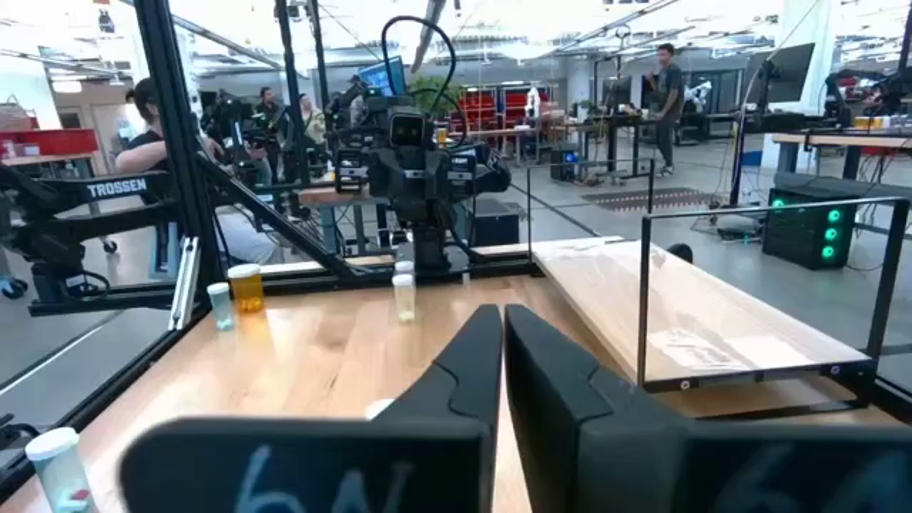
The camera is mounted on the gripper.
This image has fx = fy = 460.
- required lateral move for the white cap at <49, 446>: left
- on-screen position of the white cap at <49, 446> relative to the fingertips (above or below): below
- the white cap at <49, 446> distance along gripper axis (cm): 15
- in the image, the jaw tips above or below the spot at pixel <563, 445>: above
